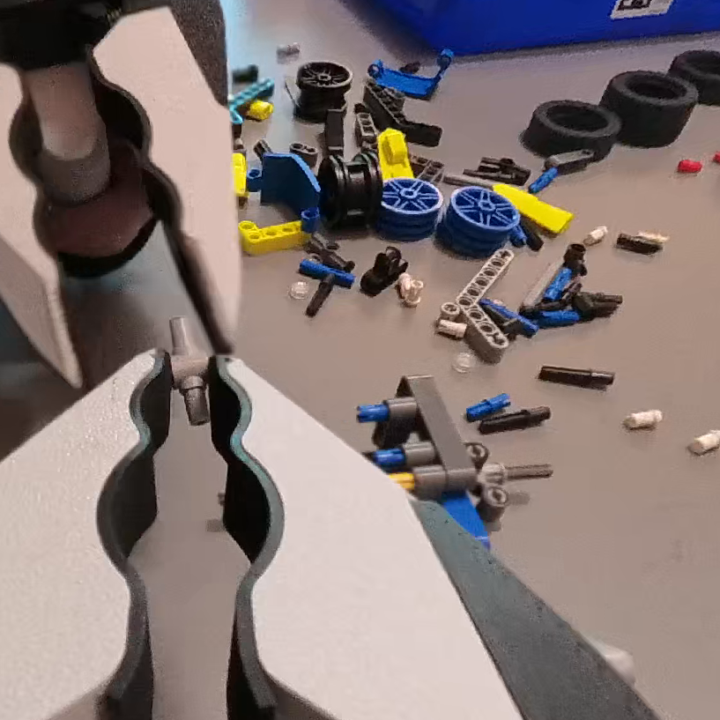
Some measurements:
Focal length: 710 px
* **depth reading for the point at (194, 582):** 20 centimeters
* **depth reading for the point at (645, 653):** 21 centimeters
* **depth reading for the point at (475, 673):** 7 centimeters
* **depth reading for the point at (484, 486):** 21 centimeters
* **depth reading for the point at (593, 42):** 54 centimeters
